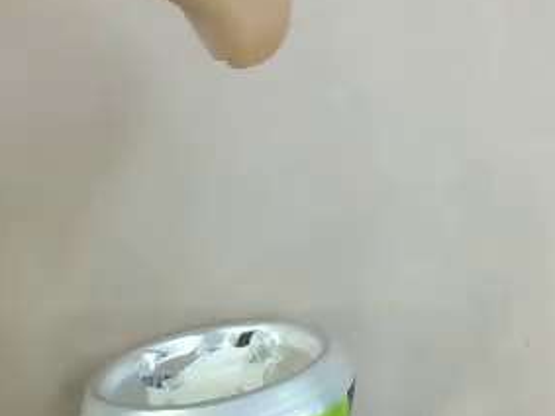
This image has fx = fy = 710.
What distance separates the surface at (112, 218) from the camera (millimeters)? 147mm.
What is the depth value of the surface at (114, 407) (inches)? That's 4.4in.
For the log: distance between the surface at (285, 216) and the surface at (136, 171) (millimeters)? Around 33mm, point to point.
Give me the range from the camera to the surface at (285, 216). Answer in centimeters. I'd say 15.5cm.
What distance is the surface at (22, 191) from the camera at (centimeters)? Depth: 14.3cm.
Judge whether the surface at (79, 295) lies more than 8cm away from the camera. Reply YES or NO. YES
